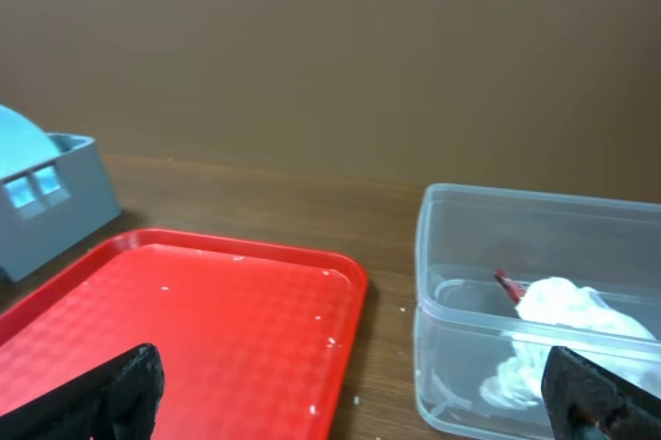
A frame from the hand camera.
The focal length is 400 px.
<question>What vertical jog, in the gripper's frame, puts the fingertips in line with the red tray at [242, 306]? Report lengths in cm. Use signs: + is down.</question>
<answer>16.0</answer>
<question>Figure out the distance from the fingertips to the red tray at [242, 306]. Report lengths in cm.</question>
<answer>30.3</answer>
